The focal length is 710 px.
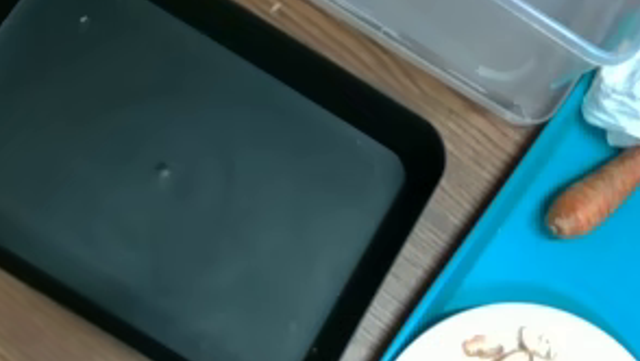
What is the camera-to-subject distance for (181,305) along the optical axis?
0.38 m

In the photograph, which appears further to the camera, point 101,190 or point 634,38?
point 101,190

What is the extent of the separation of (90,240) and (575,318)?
0.907 feet

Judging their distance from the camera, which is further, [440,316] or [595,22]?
[595,22]

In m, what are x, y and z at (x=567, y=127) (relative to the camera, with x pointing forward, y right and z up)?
(0.450, 0.152, 0.032)

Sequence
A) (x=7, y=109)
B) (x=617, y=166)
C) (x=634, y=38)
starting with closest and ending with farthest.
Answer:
(x=634, y=38)
(x=7, y=109)
(x=617, y=166)

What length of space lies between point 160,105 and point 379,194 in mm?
137

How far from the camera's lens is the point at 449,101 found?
1.448ft

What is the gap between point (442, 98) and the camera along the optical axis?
1.446ft

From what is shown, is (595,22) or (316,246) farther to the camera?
(595,22)

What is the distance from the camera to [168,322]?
1.238ft

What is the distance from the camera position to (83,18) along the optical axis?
15.98 inches

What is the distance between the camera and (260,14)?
1.414 feet

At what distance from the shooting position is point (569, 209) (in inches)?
16.36

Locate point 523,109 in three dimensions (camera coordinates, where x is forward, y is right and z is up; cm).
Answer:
(44.3, 12.3, 4.3)

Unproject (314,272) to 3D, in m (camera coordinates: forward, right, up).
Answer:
(0.399, -0.004, -0.052)

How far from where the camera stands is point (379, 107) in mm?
407

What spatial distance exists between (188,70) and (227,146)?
0.05m

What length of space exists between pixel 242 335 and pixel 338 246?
0.07 m

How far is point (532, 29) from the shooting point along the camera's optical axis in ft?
1.18

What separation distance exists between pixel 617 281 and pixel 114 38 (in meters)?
0.33

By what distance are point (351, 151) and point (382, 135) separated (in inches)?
0.77

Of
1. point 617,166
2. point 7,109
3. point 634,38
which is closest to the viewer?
point 634,38
